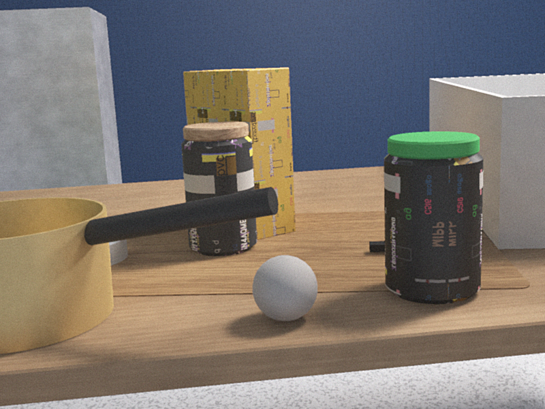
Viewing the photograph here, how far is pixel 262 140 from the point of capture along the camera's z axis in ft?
2.714

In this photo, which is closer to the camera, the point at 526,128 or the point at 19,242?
the point at 19,242

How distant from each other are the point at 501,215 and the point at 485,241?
0.052 meters

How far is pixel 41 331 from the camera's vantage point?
54.8 centimetres

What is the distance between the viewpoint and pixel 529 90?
1.285 m

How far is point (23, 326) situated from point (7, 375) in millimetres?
43

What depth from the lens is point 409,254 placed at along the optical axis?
597mm

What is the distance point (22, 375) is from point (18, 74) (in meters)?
1.317

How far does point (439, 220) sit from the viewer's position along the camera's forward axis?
1.900 ft

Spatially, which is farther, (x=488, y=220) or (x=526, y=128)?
(x=488, y=220)

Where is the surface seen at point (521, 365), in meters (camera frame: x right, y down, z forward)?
(0.666, 0.429, 1.790)

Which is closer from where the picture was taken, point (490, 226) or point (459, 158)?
point (459, 158)

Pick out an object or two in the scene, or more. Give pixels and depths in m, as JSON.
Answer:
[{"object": "jar", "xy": [219, 174], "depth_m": 0.757}, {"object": "ball", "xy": [285, 288], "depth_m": 0.554}]

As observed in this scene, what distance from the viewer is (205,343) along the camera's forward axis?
0.545 m

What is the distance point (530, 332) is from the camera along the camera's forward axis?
555 millimetres

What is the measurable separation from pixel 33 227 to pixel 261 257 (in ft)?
0.821

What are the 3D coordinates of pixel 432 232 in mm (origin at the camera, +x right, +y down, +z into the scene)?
(140, 25, 582)

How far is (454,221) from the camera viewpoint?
22.85 inches
